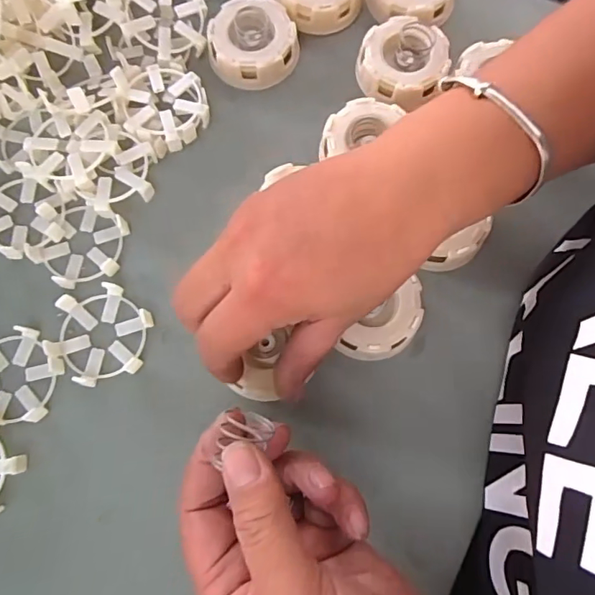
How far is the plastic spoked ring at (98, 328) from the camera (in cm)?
29.3
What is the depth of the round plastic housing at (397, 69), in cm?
34.1
